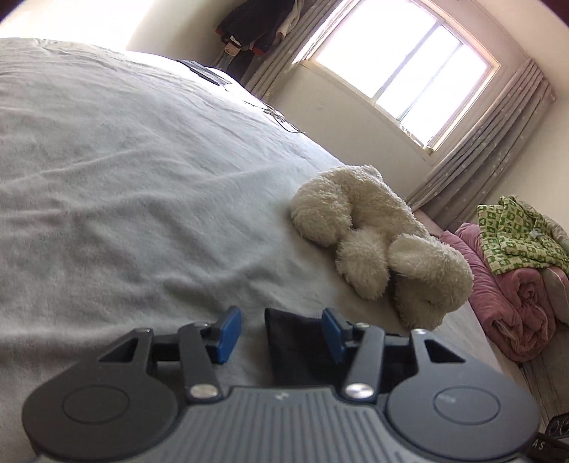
The camera sees the spot at (x=164, y=196) at a depth of 0.178 meters.
The spot at (x=134, y=220) sits 0.144 meters from the camera.
Comparing the spot at (x=256, y=81) with the spot at (x=70, y=195), the object at greater depth is the spot at (x=256, y=81).
The spot at (x=324, y=72) and the spot at (x=134, y=220) are 2.251 meters apart.
Judging by eye, the spot at (x=324, y=72) is 1.810 meters from the camera.
